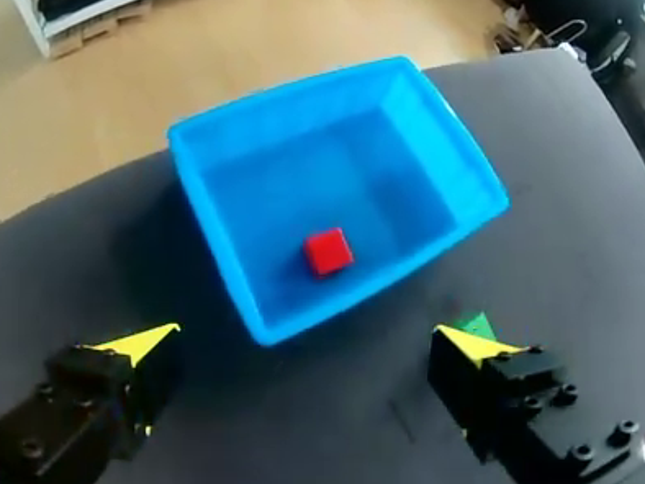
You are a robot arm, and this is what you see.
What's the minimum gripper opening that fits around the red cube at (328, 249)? 3.4 cm
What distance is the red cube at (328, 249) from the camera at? 25.5 cm
